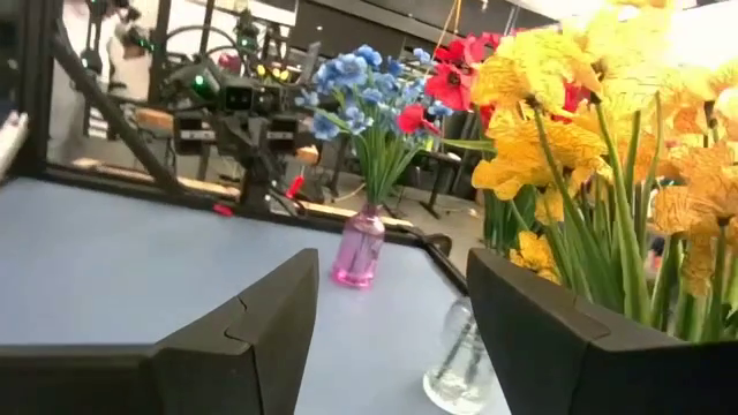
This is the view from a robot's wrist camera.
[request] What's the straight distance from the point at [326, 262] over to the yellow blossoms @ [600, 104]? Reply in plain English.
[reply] The Euclidean distance from the point at [326, 262] to the yellow blossoms @ [600, 104] measures 21.2 in.
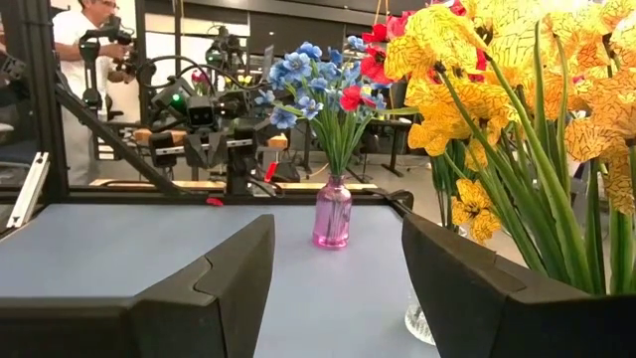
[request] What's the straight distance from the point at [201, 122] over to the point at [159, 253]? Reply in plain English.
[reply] The Euclidean distance from the point at [201, 122] to the point at [159, 253] measures 9.4 in.
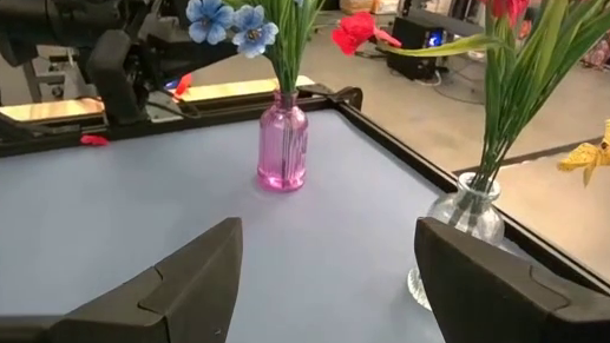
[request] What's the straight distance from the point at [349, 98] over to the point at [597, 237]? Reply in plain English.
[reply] The Euclidean distance from the point at [349, 98] to the point at [597, 237] measures 73.1 in.
